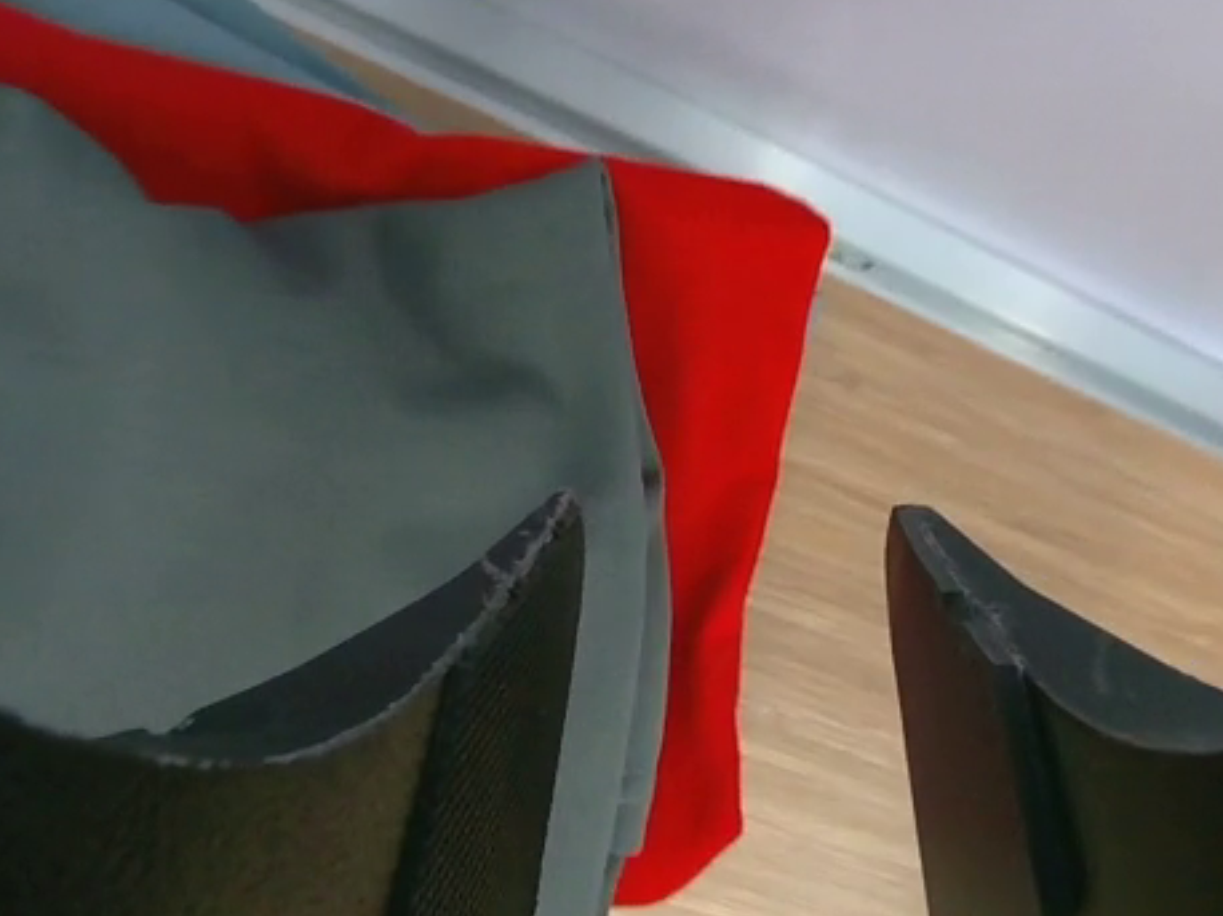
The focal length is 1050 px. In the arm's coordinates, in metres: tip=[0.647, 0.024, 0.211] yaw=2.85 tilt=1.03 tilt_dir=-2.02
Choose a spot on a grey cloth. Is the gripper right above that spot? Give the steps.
Grey cloth: at (209, 439)
Spot straight below the gripper: (639, 526)
Gap right in the picture ≈ -0.087 m
Gap up in the picture ≈ 0.017 m
Picture right, in the arm's axes = (cos(yaw), sin(yaw)) = (cos(2.85), sin(2.85)) = (-0.958, 0.287)
Picture up, in the arm's axes = (-sin(yaw), cos(yaw)) = (-0.287, -0.958)
Move = gap right × picture right + gap up × picture up = -0.087 × (-0.958, 0.287) + 0.017 × (-0.287, -0.958) = (0.078, -0.041) m
New position = tip + move = (0.647, 0.024) + (0.078, -0.041) = (0.725, -0.017) m
Distance to move = √(0.078² + (-0.041)²) = 0.088 m
Lined up (within 0.02 m)? 0.088 ≥ 0.02, so no
